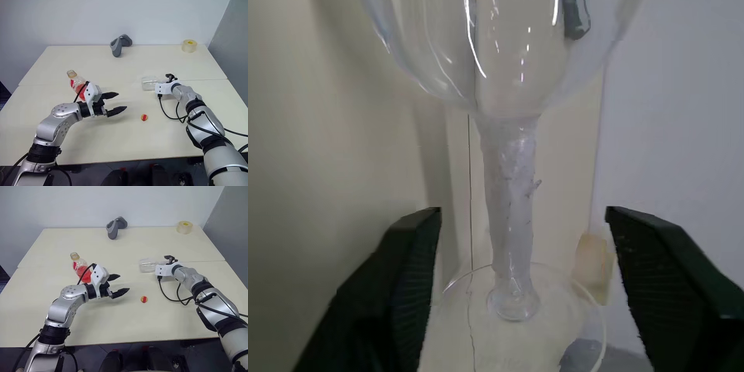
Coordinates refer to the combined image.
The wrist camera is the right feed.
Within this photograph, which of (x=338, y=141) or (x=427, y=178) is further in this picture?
(x=427, y=178)

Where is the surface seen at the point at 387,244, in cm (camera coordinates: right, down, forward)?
(-2.5, 1.3, 7.5)

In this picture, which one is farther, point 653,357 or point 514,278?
point 514,278

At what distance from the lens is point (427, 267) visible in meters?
0.074

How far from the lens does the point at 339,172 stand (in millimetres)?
91

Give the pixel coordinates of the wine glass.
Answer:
(509,113)

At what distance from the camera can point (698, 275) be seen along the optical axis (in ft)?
0.211

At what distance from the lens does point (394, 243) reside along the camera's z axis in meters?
0.074

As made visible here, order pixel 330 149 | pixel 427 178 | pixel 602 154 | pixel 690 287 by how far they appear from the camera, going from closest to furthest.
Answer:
1. pixel 690 287
2. pixel 330 149
3. pixel 427 178
4. pixel 602 154

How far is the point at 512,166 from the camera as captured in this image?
9.9 cm

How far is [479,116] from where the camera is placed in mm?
104

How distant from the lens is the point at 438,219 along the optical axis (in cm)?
8.7

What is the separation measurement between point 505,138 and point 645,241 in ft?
0.151

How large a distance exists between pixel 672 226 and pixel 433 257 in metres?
0.060

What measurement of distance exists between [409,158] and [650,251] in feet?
0.271

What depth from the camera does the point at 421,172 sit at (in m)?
0.125

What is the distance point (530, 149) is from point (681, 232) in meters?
0.046

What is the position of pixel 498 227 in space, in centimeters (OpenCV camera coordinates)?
(0.1, 1.4, 11.1)
